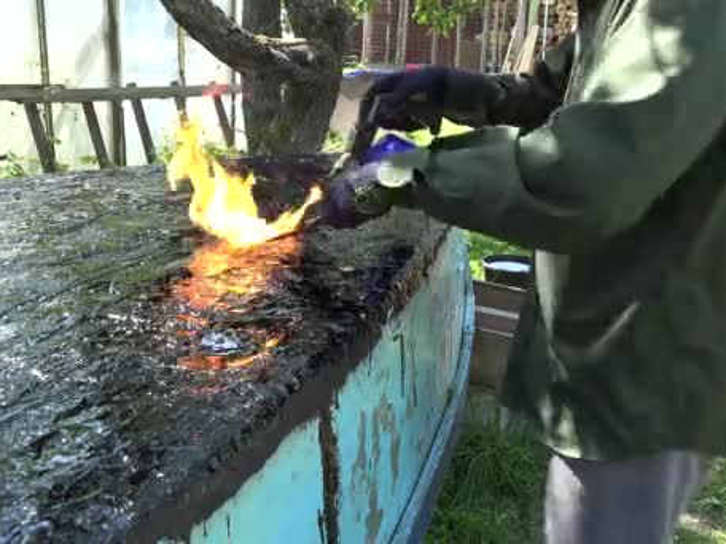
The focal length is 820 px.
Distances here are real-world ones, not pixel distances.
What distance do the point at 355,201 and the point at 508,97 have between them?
85 cm

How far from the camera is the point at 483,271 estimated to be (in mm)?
5050

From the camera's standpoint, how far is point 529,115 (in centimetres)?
228

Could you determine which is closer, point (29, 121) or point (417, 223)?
point (417, 223)

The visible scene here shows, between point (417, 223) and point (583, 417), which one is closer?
point (583, 417)

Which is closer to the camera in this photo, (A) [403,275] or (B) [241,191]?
(A) [403,275]

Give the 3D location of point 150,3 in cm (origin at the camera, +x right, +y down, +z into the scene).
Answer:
(-215, -271, 828)

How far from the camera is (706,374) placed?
1.42 meters

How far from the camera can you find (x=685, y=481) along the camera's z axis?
157 centimetres

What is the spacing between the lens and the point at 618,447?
145 cm

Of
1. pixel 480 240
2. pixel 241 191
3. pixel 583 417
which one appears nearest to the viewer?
pixel 583 417

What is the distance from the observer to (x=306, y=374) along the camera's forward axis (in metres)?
1.42

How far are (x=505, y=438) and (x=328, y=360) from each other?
2.16 meters

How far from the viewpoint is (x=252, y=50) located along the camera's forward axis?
4.32 meters

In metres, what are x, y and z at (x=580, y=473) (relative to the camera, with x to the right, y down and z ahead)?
(0.40, 0.37, 1.52)

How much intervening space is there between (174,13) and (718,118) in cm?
344

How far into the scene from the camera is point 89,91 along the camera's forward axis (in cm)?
722

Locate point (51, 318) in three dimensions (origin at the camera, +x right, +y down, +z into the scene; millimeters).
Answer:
(-637, 96, 1675)

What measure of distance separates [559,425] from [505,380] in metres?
0.19

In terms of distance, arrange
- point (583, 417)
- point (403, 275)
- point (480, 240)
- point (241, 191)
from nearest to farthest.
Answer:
point (583, 417)
point (403, 275)
point (241, 191)
point (480, 240)

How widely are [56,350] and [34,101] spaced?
229 inches

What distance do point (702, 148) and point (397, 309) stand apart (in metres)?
0.90

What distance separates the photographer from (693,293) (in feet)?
4.58
